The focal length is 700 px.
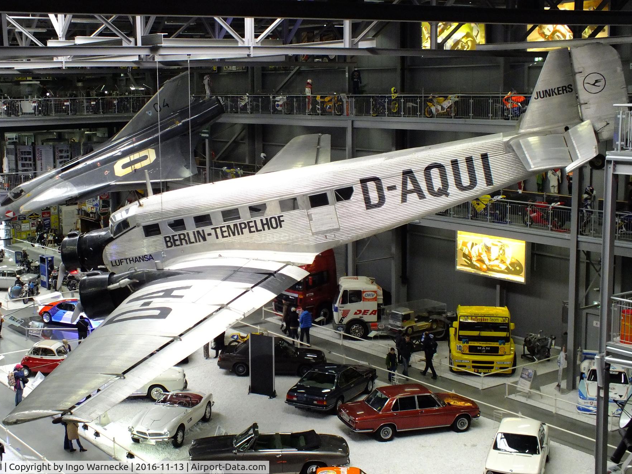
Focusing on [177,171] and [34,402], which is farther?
[177,171]

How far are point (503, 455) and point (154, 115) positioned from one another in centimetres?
1974

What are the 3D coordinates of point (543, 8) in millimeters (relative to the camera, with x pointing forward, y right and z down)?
(11559, 3751, -3764)

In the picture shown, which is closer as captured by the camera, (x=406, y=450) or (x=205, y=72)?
(x=406, y=450)

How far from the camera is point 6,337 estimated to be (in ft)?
86.2

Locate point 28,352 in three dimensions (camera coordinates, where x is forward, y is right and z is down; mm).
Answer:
(23069, -9541, 3820)

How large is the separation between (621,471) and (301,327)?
12402 mm

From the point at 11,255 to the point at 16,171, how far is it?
6570 mm

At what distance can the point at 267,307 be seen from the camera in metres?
29.7

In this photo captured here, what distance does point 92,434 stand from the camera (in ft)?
57.0

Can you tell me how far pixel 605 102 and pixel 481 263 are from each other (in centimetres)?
1132

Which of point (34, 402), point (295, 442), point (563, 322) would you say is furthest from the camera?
point (563, 322)

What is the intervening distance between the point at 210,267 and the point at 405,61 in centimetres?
1630

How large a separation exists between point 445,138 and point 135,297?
55.3 feet

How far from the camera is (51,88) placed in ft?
159

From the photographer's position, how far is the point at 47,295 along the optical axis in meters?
28.7

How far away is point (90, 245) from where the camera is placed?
716 inches

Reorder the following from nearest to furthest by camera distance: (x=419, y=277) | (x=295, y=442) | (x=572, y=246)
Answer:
(x=295, y=442) → (x=572, y=246) → (x=419, y=277)

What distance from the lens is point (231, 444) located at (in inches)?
591

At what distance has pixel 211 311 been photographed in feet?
46.8

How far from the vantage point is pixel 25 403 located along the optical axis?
10.5 meters

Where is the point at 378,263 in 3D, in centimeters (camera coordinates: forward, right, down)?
(3218, 287, 124)

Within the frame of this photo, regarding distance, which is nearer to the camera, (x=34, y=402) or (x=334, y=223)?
(x=34, y=402)
